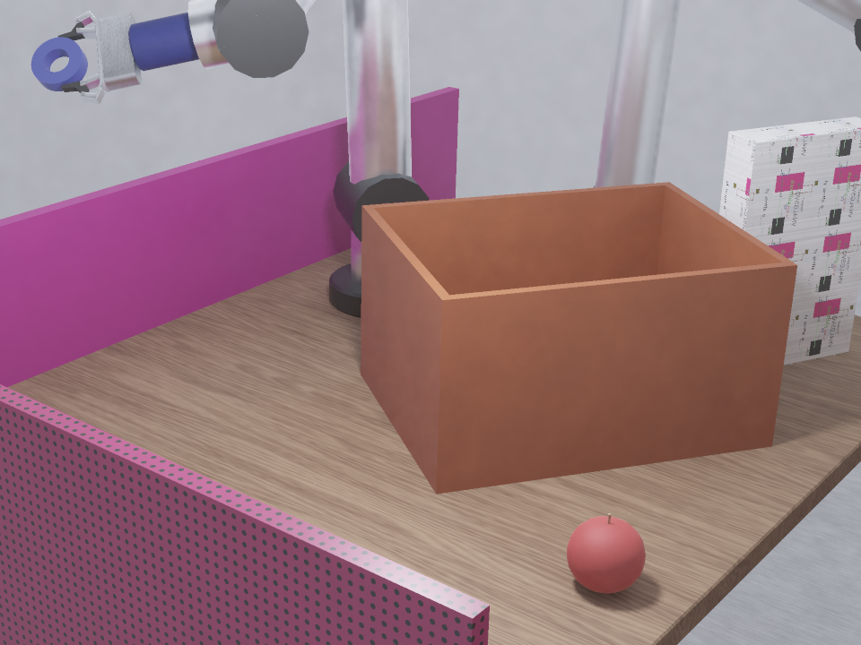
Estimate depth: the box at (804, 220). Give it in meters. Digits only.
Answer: 1.70
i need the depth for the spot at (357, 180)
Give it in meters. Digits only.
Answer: 1.84
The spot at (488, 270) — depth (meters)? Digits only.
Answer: 1.70
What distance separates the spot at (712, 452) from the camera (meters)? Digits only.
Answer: 1.55
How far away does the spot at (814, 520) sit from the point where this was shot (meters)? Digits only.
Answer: 2.90
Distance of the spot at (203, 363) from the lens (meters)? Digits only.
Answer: 1.74
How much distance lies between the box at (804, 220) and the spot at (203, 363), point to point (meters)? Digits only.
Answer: 0.76
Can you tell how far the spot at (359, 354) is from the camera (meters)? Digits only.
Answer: 1.77
